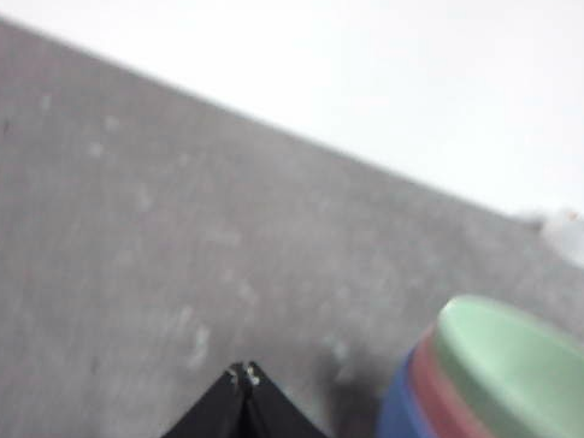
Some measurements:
<question>how much the gripper must go left-right, up-down and front-back for touching the green bowl at (x=543, y=395), in cm? Roughly is fine.</question>
<answer>20 cm to the right; 13 cm down; 20 cm forward.</answer>
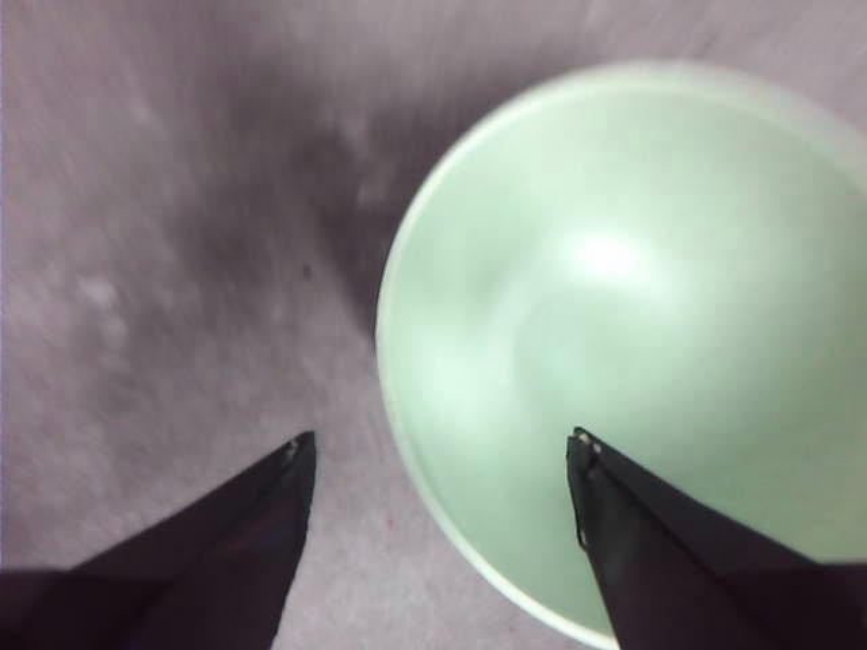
<question>how much the gripper must go left-right, up-down and front-back for touching the green bowl at (x=630, y=260), in cm? Roughly is fine.</question>
<answer>8 cm to the right; 1 cm up; 13 cm forward.</answer>
